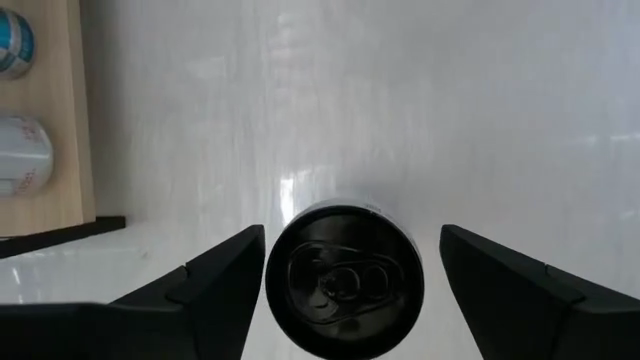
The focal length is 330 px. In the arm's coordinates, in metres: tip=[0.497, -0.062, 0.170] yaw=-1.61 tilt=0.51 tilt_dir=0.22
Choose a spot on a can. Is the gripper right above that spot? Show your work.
Can: pixel (25, 143)
Where the gripper would land: (353, 239)
Offset right in the picture ≈ -0.233 m
Offset up in the picture ≈ 0.064 m
Picture right, in the arm's axes = (cos(yaw), sin(yaw)) = (cos(-1.61), sin(-1.61)) = (-0.039, -0.999)
Picture up, in the arm's axes = (-sin(yaw), cos(yaw)) = (0.999, -0.039)
Move = offset right * picture right + offset up * picture up = -0.233 * (-0.039, -0.999) + 0.064 * (0.999, -0.039) = (0.073, 0.230) m
New position = tip + move = (0.497, -0.062) + (0.073, 0.230) = (0.570, 0.168) m
Distance to move = sqrt(0.073^2 + 0.230^2) = 0.241 m
Lined up (within 0.02 m)? 0.241 >= 0.02, so no
